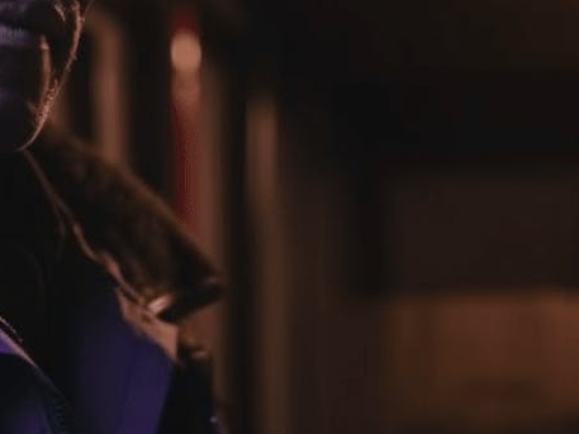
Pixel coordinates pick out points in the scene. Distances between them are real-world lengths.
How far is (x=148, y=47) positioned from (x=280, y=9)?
0.61 metres

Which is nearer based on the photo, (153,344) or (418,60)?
(153,344)

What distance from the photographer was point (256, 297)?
3631 millimetres

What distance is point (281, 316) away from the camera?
12.3ft

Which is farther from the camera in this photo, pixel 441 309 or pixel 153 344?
pixel 441 309

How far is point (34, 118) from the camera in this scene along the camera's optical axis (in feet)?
3.95

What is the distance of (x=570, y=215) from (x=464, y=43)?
898 millimetres

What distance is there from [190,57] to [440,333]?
1.05 m

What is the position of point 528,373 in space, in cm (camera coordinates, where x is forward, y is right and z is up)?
(366, 60, -40)

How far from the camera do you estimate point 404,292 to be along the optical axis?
15.1 feet

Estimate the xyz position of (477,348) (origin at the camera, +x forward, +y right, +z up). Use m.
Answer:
(3.73, 0.49, -0.34)

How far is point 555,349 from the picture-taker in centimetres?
364

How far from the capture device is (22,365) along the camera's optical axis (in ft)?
3.74

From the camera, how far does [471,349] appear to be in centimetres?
373

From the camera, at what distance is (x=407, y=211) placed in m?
4.61

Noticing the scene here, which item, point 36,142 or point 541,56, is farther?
point 541,56

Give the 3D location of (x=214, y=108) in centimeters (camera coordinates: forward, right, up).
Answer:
(363, -20, 29)

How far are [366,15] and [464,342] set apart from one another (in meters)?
0.91

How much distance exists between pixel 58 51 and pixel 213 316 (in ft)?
7.24

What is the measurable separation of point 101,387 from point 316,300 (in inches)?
102

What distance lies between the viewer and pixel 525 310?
368 centimetres
